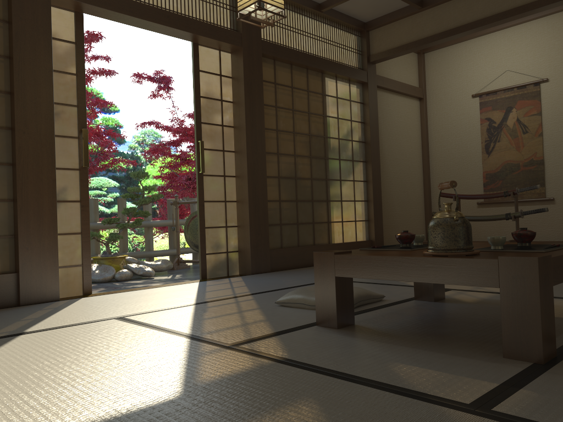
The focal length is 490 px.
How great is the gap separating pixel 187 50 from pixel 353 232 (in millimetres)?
7265

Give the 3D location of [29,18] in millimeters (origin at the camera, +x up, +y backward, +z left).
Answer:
(1355, -3429, 1769)

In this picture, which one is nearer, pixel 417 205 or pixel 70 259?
pixel 70 259

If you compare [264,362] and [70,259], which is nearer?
[264,362]

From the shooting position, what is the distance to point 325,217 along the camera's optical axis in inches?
222

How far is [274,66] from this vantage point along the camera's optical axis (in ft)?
17.0

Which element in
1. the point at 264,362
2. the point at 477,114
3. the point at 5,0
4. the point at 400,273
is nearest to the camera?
the point at 264,362

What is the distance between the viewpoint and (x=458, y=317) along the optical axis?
2.38 meters

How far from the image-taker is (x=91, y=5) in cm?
375

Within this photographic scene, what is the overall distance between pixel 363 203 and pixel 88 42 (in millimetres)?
3844

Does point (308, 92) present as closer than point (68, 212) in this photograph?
No

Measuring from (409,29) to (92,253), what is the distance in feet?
16.2

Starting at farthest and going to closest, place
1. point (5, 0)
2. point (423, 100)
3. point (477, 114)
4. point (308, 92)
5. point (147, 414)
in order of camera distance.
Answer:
point (423, 100) > point (477, 114) > point (308, 92) > point (5, 0) > point (147, 414)

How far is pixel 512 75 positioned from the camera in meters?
6.29

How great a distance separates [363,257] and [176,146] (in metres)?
7.77

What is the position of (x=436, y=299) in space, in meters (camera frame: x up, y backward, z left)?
(-0.52, -2.84, -0.90)

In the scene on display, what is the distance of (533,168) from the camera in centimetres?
610

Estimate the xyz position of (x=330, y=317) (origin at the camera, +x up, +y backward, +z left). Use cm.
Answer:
(-49, -225, -23)

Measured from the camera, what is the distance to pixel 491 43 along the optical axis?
648cm

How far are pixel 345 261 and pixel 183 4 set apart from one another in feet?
10.8

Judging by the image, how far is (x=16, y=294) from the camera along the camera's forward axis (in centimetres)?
334

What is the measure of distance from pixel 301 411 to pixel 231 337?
3.00ft

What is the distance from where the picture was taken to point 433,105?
23.3 ft
